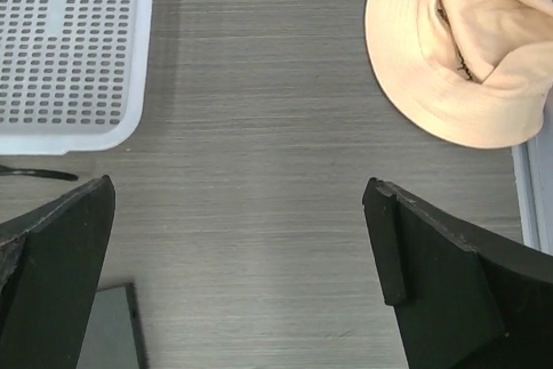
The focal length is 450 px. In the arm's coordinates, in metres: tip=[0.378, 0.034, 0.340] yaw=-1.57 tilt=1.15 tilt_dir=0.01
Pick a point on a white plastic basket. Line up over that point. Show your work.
White plastic basket: pixel (18, 141)
Spot straight below the gripper: (248, 238)
Offset right in the image ≈ -0.194 m
Offset up in the image ≈ 0.072 m
Image right, in the arm's axes = (cos(yaw), sin(yaw)) = (cos(-1.57), sin(-1.57)) = (0.001, -1.000)
Image up, in the arm's axes = (-sin(yaw), cos(yaw)) = (1.000, 0.001)
Move = offset right * image right + offset up * image up = -0.194 * (0.001, -1.000) + 0.072 * (1.000, 0.001) = (0.072, 0.194) m
New position = tip + move = (0.378, 0.034) + (0.072, 0.194) = (0.450, 0.228) m
Length of the move = sqrt(0.072^2 + 0.194^2) = 0.207 m
Lined up already (within 0.02 m)? 0.207 >= 0.02, so no
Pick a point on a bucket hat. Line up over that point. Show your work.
Bucket hat: pixel (470, 34)
Spot straight below the gripper: (248, 238)
Offset right in the image ≈ 0.236 m
Offset up in the image ≈ 0.214 m
Image right, in the arm's axes = (cos(yaw), sin(yaw)) = (cos(-1.57), sin(-1.57)) = (0.001, -1.000)
Image up, in the arm's axes = (-sin(yaw), cos(yaw)) = (1.000, 0.001)
Move = offset right * image right + offset up * image up = 0.236 * (0.001, -1.000) + 0.214 * (1.000, 0.001) = (0.214, -0.236) m
New position = tip + move = (0.378, 0.034) + (0.214, -0.236) = (0.592, -0.202) m
Length of the move = sqrt(0.214^2 + (-0.236)^2) = 0.319 m
Lined up already (within 0.02 m)? 0.319 >= 0.02, so no
